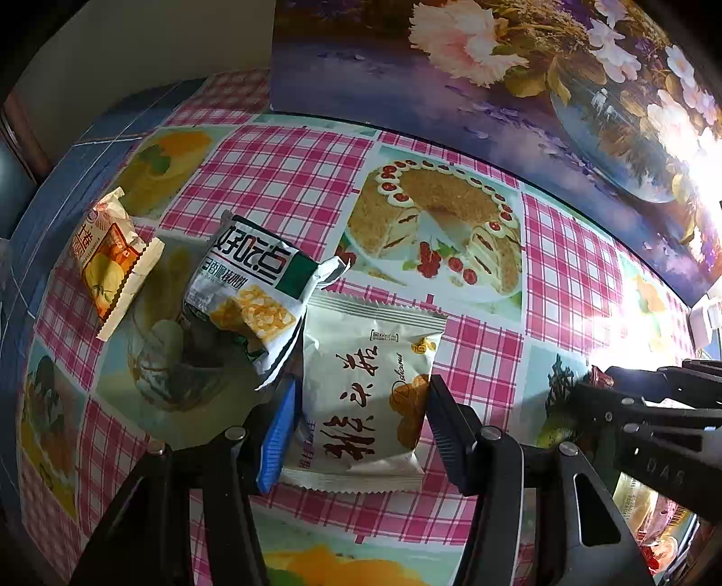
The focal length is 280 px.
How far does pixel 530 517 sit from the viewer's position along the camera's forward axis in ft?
0.341

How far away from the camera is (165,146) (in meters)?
0.183

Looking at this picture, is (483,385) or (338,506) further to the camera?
(483,385)

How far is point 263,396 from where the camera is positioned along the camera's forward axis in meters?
0.123

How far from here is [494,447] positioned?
66 millimetres

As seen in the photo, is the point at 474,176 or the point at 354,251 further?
the point at 474,176

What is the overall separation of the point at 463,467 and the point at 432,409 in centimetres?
3.6

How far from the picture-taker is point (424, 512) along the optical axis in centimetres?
10.7

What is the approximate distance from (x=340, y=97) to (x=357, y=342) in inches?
7.84

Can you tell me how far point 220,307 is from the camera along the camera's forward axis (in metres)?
0.107

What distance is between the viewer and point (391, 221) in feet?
0.527

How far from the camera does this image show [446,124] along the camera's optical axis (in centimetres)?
17.6

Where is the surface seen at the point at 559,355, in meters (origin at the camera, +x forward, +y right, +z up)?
(0.138, 0.124, -0.029)

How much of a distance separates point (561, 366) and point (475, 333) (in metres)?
0.066

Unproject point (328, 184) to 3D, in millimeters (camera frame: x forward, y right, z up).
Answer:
(168, -21, 82)

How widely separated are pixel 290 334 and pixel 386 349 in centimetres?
4.1

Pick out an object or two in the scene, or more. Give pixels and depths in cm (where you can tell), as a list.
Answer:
- flower-printed panel (451,90): 15.2 cm
- orange packet (108,257)
- white snack packet (357,343): 12.0 cm

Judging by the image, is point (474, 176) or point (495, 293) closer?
point (495, 293)
